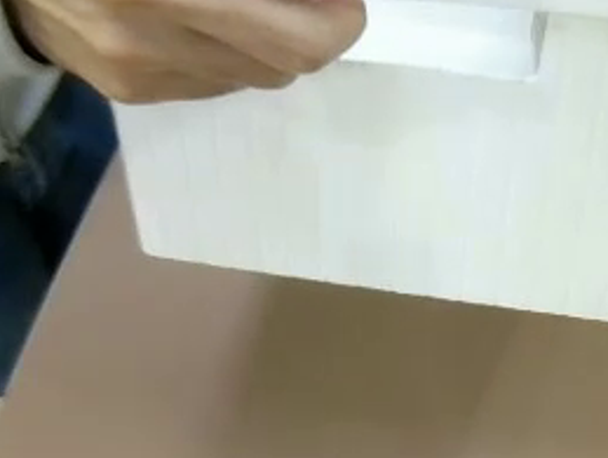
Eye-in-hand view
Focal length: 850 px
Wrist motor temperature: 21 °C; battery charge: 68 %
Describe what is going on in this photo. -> A person's hand is at the top left, by a large flat white board or panel with a rounded corner. Below the board is a plain brown surface, and some of the person's clothing shows on the left. The image is somewhat blurry.
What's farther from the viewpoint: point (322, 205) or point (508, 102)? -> point (322, 205)
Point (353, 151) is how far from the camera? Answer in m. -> 0.328
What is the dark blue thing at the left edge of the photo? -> It looks like dark blue clothing worn by a person, probably trousers.
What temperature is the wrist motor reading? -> 21 °C
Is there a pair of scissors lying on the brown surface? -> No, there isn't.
